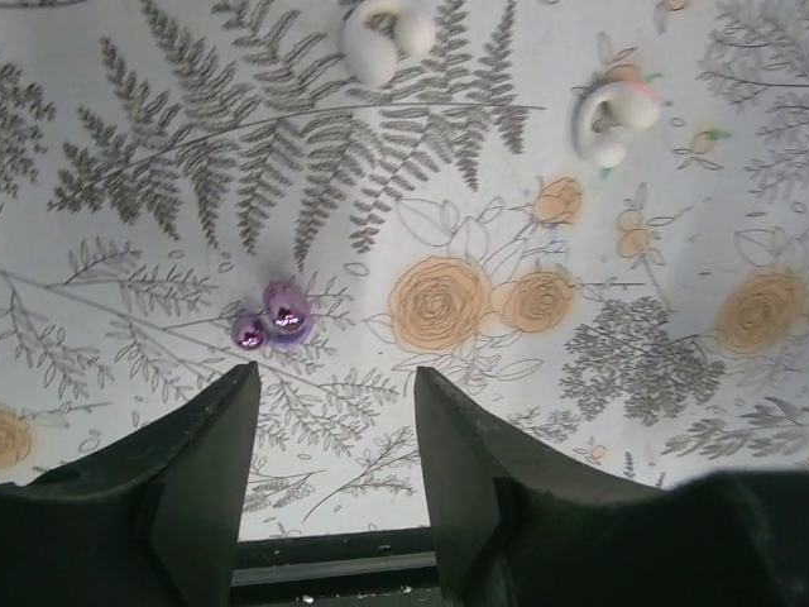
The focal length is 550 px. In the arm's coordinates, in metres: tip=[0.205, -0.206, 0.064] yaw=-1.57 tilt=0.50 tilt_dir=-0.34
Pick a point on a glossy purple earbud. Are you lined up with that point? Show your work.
Glossy purple earbud: at (282, 297)
Going straight down, the gripper lands at: (309, 305)
Offset right in the picture ≈ -0.010 m
Offset up in the picture ≈ 0.004 m
Picture right, in the arm's axes = (cos(yaw), sin(yaw)) = (cos(-1.57), sin(-1.57)) = (0.001, -1.000)
Picture up, in the arm's axes = (-sin(yaw), cos(yaw)) = (1.000, 0.001)
Move = offset right × picture right + offset up × picture up = -0.010 × (0.001, -1.000) + 0.004 × (1.000, 0.001) = (0.004, 0.010) m
New position = tip + move = (0.205, -0.206) + (0.004, 0.010) = (0.209, -0.196) m
Length of the move = √(0.004² + 0.010²) = 0.011 m
Lined up (within 0.02 m)? 0.011 < 0.02, so yes
